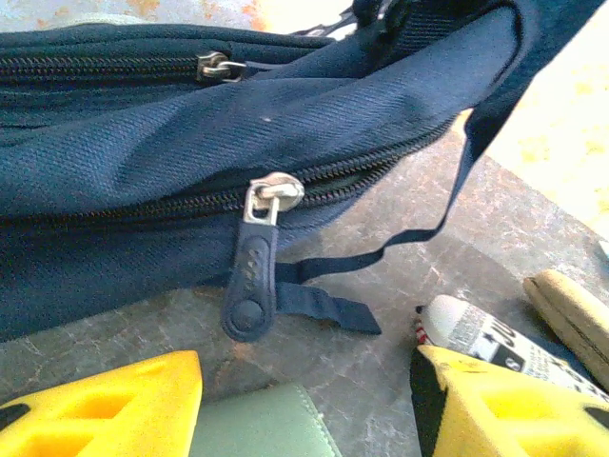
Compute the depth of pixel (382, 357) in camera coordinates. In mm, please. 244 mm
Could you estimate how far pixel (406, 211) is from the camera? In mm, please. 399 mm
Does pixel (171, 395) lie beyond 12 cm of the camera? No
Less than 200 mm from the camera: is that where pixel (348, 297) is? No
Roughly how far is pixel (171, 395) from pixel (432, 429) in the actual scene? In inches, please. 2.2 in
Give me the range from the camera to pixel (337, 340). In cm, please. 24.3 cm
